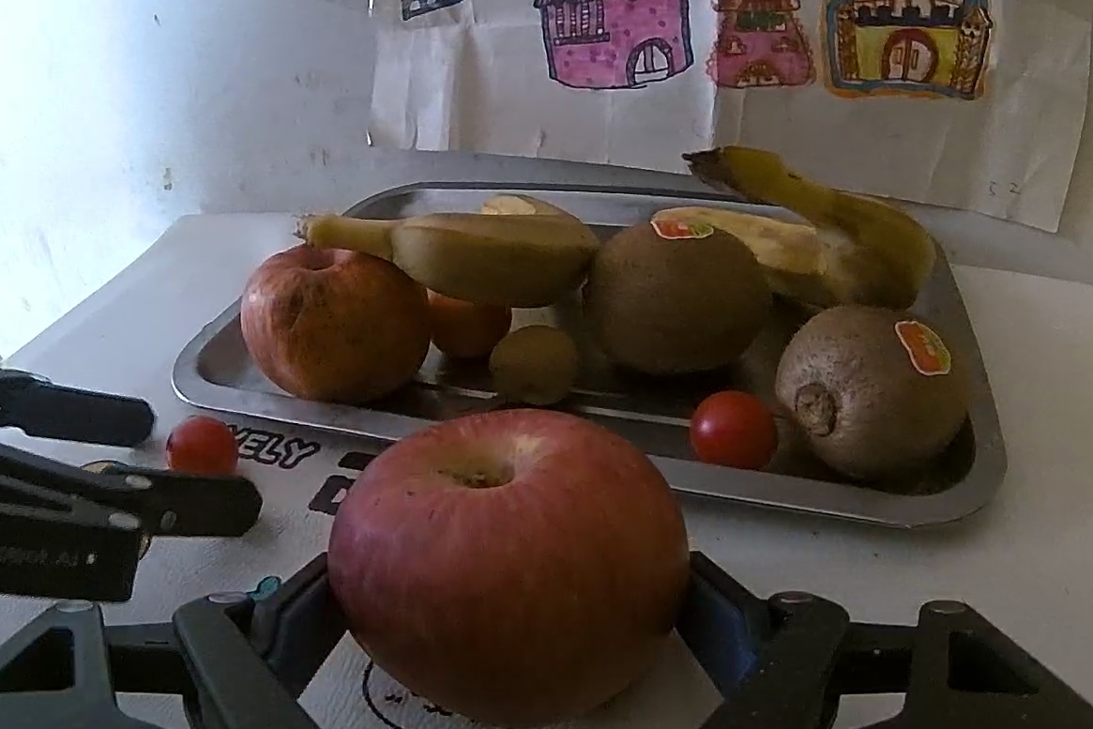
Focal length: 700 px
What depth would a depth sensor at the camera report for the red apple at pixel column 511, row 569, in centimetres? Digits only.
10.4

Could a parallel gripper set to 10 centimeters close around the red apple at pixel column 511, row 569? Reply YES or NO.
YES

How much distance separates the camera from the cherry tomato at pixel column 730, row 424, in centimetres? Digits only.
19.6

